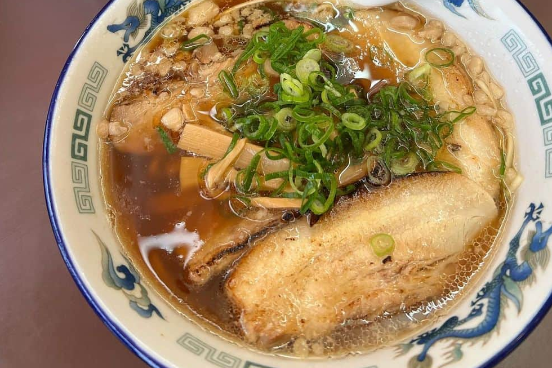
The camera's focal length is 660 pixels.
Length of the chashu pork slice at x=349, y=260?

approximately 0.107 m

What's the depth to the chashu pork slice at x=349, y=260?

approximately 0.252 m

